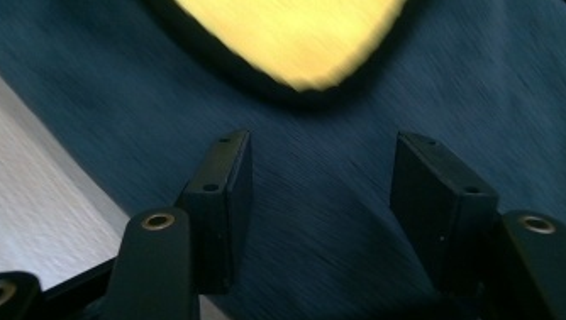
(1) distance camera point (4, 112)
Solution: About 13.9 centimeters.
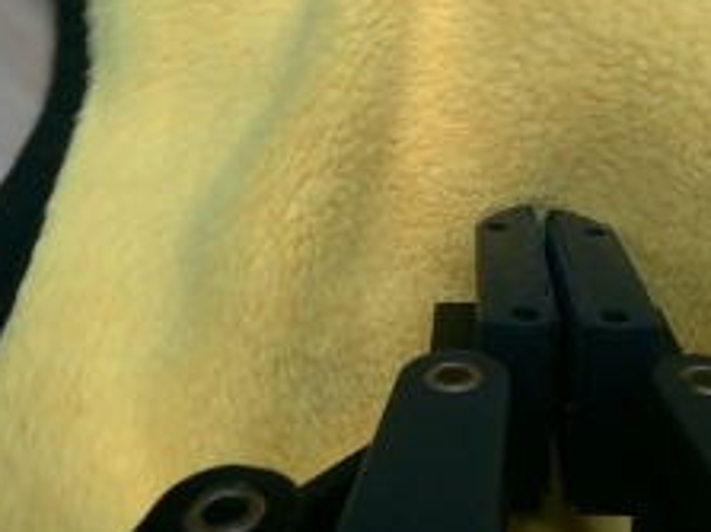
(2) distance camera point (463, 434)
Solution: About 6.2 centimeters.
